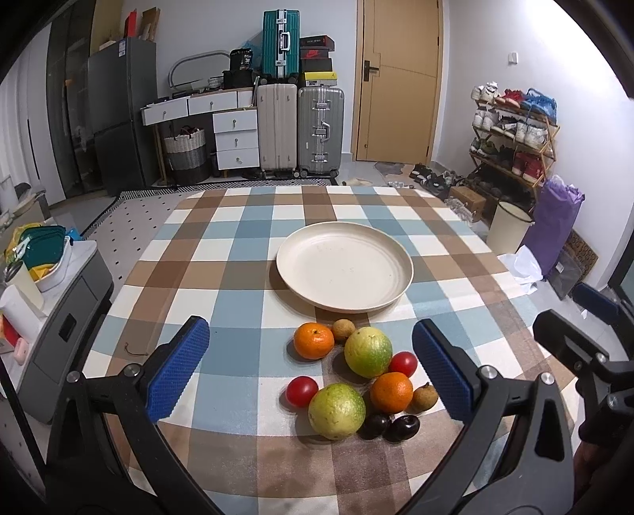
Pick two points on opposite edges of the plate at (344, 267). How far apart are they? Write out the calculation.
Actual size ≈ 19.5 cm
Edge pixels: (276, 260), (412, 274)
Apparent size = √((412 − 276)² + (274 − 260)²) = 137 px
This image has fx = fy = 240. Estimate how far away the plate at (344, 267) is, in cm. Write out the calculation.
Distance = focal length × actual size ÷ apparent size = 240 × 19.5 ÷ 137 = 34.2 cm
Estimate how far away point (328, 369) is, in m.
0.23
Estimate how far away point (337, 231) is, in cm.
41.6
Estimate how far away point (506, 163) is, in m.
1.13
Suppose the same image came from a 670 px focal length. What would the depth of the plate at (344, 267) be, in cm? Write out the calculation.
Distance = focal length × actual size ÷ apparent size = 670 × 19.5 ÷ 137 = 95.4 cm
